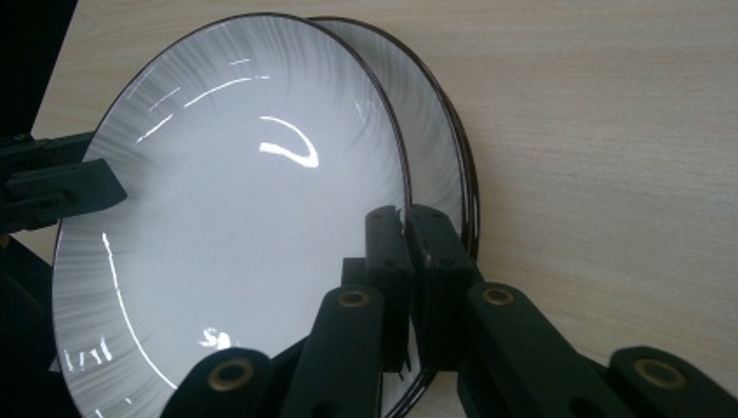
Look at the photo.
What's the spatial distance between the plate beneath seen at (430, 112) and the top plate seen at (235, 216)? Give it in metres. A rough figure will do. 0.12 m
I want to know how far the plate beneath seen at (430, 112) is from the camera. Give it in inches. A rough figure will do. 5 in
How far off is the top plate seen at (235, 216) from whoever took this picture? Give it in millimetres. 197 mm
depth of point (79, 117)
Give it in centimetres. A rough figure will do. 38 cm
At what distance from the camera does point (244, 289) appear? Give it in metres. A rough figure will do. 0.19 m
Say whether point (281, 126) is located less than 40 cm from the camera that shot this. yes
